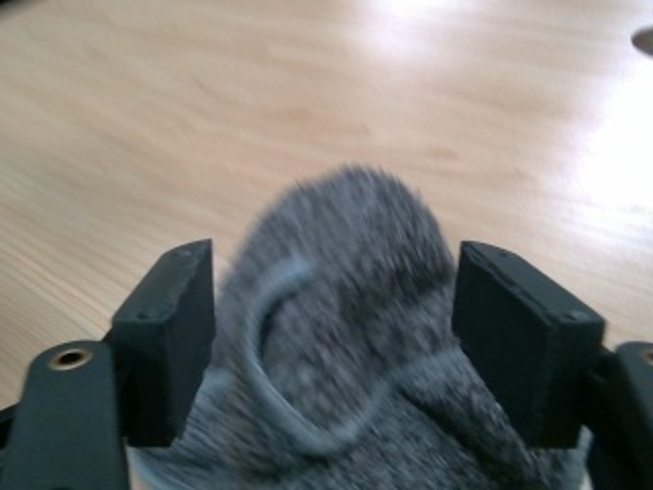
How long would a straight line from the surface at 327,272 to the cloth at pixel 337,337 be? Approx. 2.7 cm
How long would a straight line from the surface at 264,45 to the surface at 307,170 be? Approx. 15.2 cm
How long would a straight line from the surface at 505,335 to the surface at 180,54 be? Approx. 33.6 cm
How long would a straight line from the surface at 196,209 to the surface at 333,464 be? Approx. 14.2 cm
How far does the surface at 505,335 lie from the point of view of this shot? Approx. 8.2 cm
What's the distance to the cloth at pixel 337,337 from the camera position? Approx. 16.2 cm
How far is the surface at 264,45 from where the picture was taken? Approx. 33.3 cm
